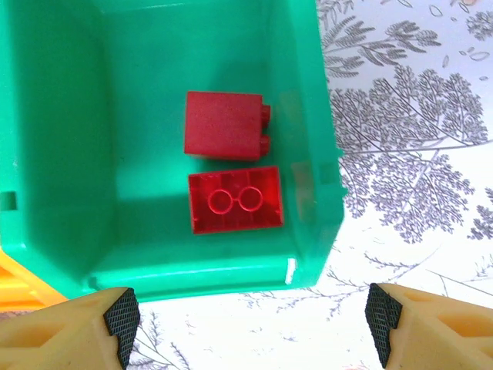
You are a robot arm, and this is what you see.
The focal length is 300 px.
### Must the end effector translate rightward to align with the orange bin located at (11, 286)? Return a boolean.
false

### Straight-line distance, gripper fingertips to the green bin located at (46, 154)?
9.5cm

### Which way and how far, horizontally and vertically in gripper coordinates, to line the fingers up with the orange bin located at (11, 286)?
left: 11.4cm / down: 3.2cm

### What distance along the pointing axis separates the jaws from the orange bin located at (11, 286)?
3.9cm

